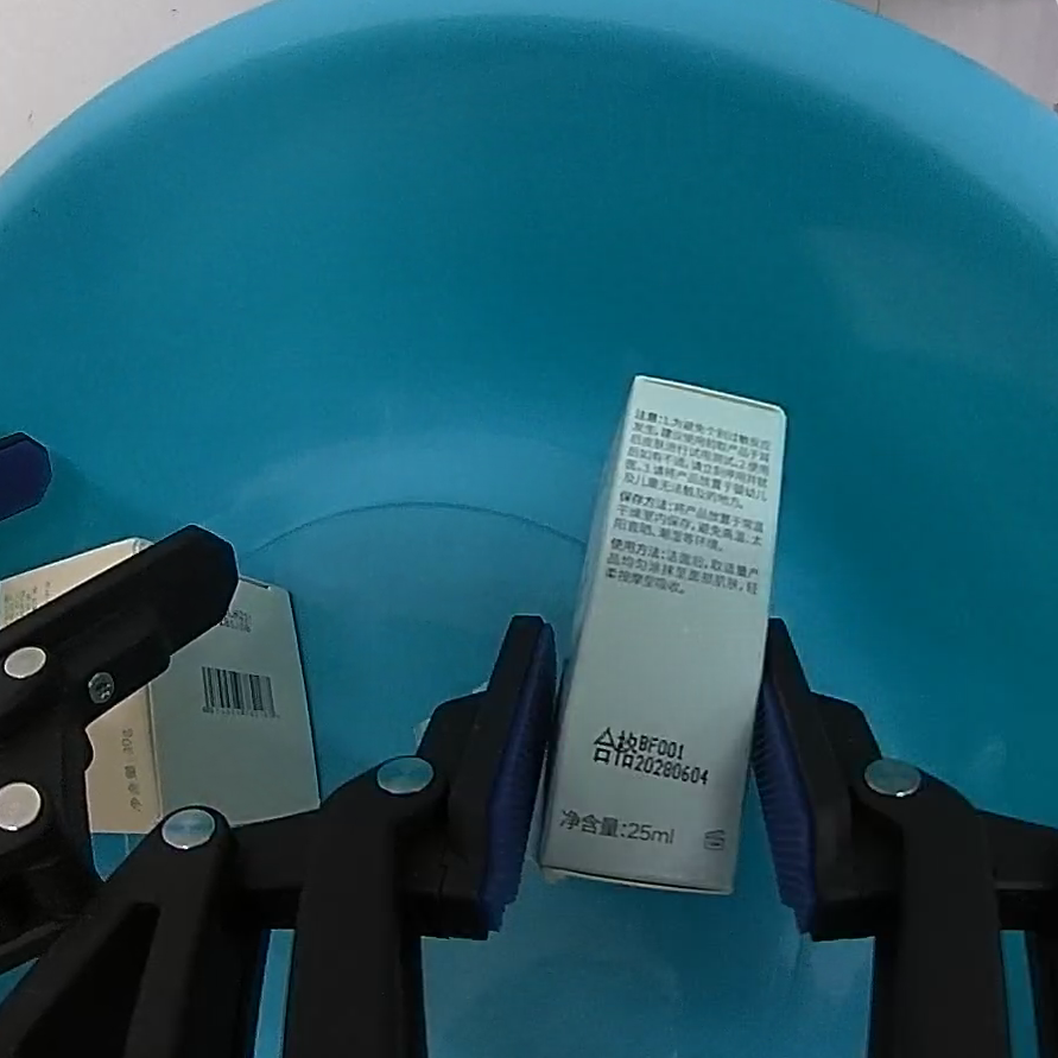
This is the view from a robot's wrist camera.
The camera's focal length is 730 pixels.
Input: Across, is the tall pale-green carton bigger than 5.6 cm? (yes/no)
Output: no
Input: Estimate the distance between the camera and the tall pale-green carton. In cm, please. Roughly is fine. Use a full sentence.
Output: The camera sees the tall pale-green carton at a depth of 10 cm.
